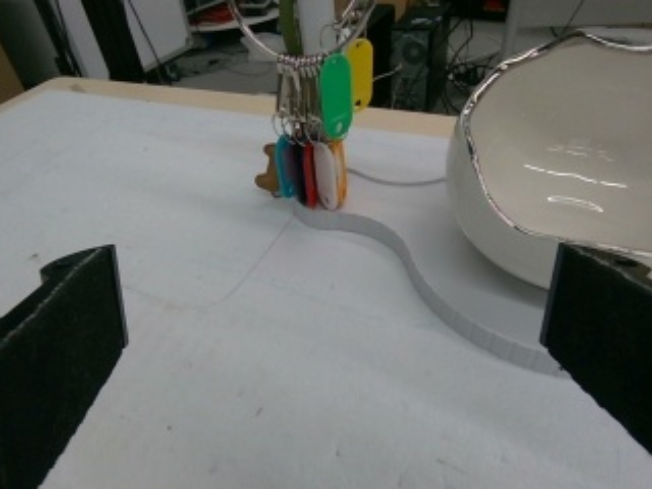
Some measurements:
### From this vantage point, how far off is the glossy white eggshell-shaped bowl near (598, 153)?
The depth is 10.5 in.

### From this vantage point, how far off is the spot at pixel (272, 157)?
The depth is 12.9 in.

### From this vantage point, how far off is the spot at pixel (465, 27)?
The depth is 94.9 in.

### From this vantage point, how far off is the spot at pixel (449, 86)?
The depth is 74.1 in.

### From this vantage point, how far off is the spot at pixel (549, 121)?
The depth is 10.3 in.

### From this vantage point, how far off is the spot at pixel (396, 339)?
The depth is 9.5 in.

